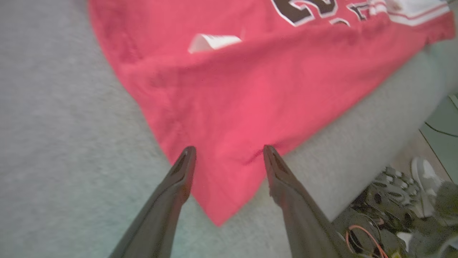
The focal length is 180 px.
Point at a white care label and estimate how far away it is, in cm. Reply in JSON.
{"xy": [205, 42], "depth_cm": 12.0}
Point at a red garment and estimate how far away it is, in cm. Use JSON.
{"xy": [240, 97], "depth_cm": 13.4}
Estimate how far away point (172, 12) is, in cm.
12.6
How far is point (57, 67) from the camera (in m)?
0.105
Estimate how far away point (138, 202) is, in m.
0.103
